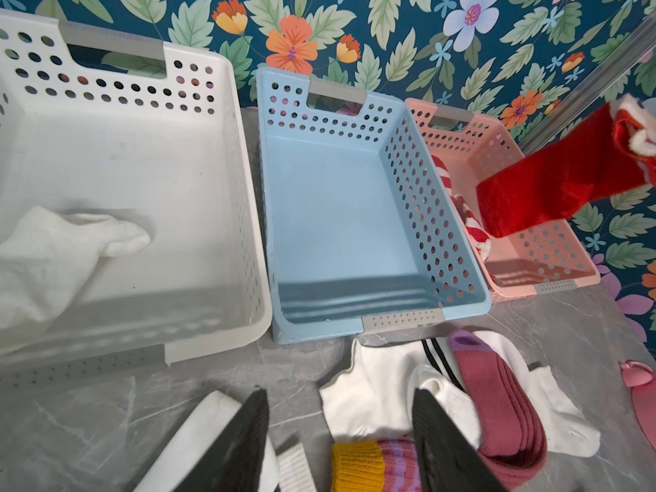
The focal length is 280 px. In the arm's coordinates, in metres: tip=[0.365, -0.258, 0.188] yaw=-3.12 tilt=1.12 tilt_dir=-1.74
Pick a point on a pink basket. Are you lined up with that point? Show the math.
Pink basket: at (540, 260)
Going straight down, the gripper lands at: (271, 433)
Gap right in the picture: about 0.372 m
Gap up in the picture: about 0.214 m
Picture right, in the arm's axes = (cos(yaw), sin(yaw)) = (cos(-3.12), sin(-3.12)) = (-1.000, -0.022)
Picture up, in the arm's axes = (-sin(yaw), cos(yaw)) = (0.022, -1.000)
Move = gap right * picture right + gap up * picture up = 0.372 * (-1.000, -0.022) + 0.214 * (0.022, -1.000) = (-0.367, -0.222) m
Target = tip + move = (0.365, -0.258) + (-0.367, -0.222) = (-0.002, -0.480) m
Distance to move = sqrt((-0.367)^2 + (-0.222)^2) = 0.429 m
Lined up (within 0.02 m)? 0.429 >= 0.02, so no
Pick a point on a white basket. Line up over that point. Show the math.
White basket: at (73, 147)
Going straight down, the gripper lands at: (271, 433)
Gap right in the picture: about -0.233 m
Gap up in the picture: about 0.224 m
Picture right, in the arm's axes = (cos(yaw), sin(yaw)) = (cos(-3.12), sin(-3.12)) = (-1.000, -0.022)
Picture up, in the arm's axes = (-sin(yaw), cos(yaw)) = (0.022, -1.000)
Move = gap right * picture right + gap up * picture up = -0.233 * (-1.000, -0.022) + 0.224 * (0.022, -1.000) = (0.238, -0.219) m
Target = tip + move = (0.365, -0.258) + (0.238, -0.219) = (0.603, -0.477) m
Distance to move = sqrt(0.238^2 + (-0.219)^2) = 0.323 m
Lined up to begin with (within 0.02 m)? 0.323 >= 0.02, so no
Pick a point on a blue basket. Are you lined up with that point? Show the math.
Blue basket: at (371, 257)
Going straight down, the gripper lands at: (271, 433)
Gap right in the picture: about 0.096 m
Gap up in the picture: about 0.177 m
Picture right, in the arm's axes = (cos(yaw), sin(yaw)) = (cos(-3.12), sin(-3.12)) = (-1.000, -0.022)
Picture up, in the arm's axes = (-sin(yaw), cos(yaw)) = (0.022, -1.000)
Move = gap right * picture right + gap up * picture up = 0.096 * (-1.000, -0.022) + 0.177 * (0.022, -1.000) = (-0.092, -0.179) m
Target = tip + move = (0.365, -0.258) + (-0.092, -0.179) = (0.273, -0.437) m
Distance to move = sqrt((-0.092)^2 + (-0.179)^2) = 0.201 m
Lined up (within 0.02 m)? 0.201 >= 0.02, so no
